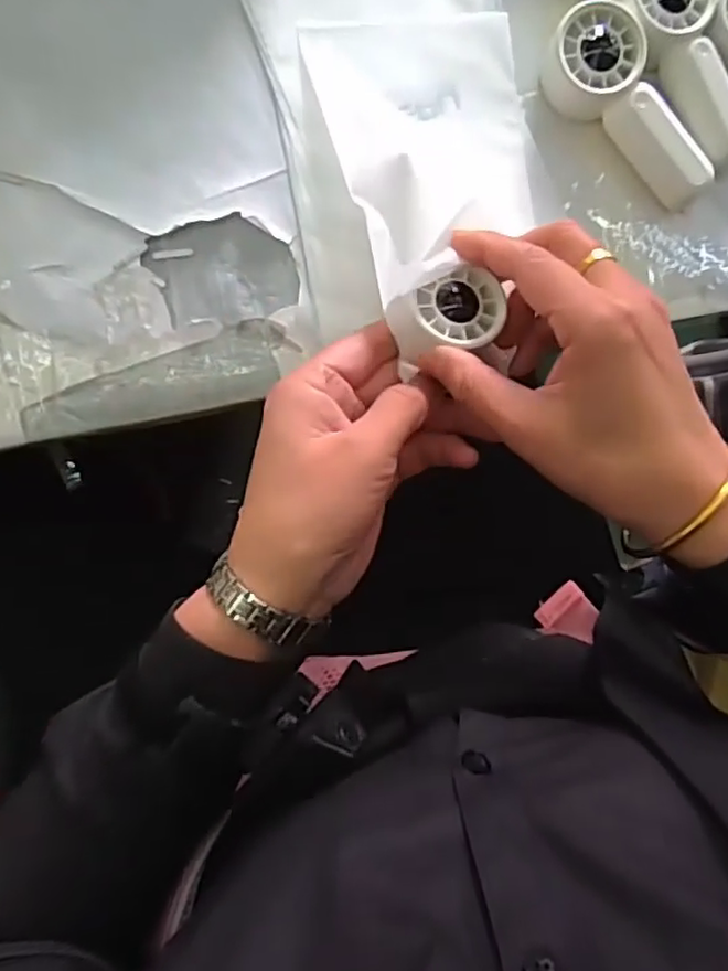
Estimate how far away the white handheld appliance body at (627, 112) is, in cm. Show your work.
Opposite edges: (573, 6), (679, 210)
Real size ≈ 11.9 cm
Size in pixels = sqrt((679 - 573)^2 + (210 - 6)^2) = 230 px
Focal length ≈ 690 px
Distance = focal length * real size / size in pixels = 690 * 11.9 / 230 = 35.7 cm
